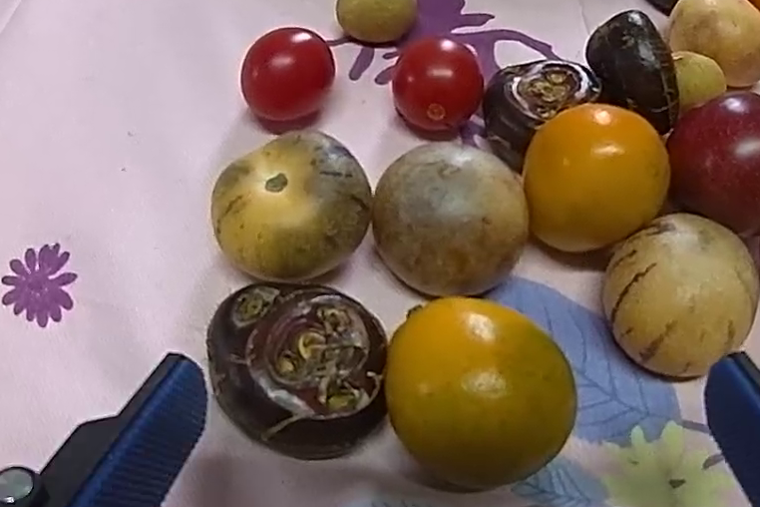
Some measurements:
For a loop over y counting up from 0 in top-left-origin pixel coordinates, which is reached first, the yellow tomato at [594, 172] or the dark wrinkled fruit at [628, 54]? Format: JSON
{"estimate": "the dark wrinkled fruit"}
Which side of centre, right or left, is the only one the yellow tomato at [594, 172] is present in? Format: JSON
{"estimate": "right"}
